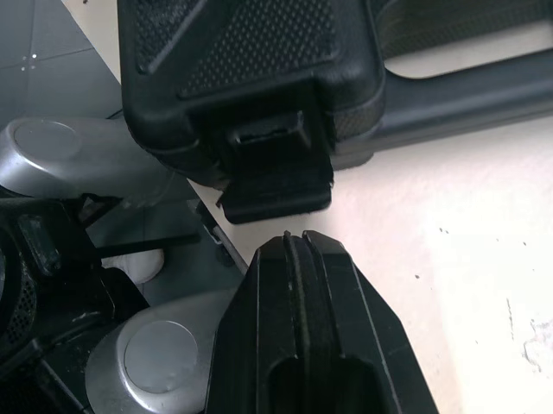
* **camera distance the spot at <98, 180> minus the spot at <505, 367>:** 24 centimetres.
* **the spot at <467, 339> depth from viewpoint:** 12 centimetres.
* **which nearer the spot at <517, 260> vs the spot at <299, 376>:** The spot at <299, 376>.
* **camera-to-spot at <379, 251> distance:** 14 centimetres.
